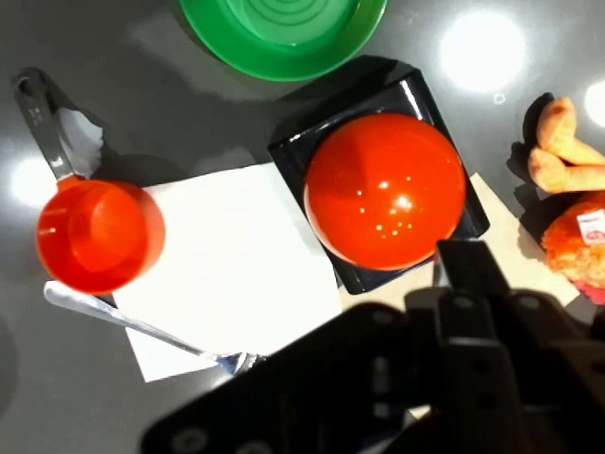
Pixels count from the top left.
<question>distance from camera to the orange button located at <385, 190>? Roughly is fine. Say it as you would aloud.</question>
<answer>Two hundred ninety-two millimetres</answer>
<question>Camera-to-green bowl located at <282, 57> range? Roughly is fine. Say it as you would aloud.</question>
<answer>Three hundred sixty-seven millimetres</answer>
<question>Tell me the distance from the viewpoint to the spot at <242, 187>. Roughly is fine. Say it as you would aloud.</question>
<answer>Four hundred fourteen millimetres</answer>
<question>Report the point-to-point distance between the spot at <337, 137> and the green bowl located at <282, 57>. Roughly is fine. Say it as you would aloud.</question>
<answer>Ninety-three millimetres</answer>
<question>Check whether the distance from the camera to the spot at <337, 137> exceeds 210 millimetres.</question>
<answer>Yes</answer>
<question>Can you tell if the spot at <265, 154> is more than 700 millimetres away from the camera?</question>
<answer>No</answer>
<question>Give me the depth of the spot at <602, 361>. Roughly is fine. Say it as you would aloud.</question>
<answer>Ninety-five millimetres</answer>
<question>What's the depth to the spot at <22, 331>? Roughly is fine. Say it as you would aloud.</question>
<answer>Four hundred fifty-nine millimetres</answer>
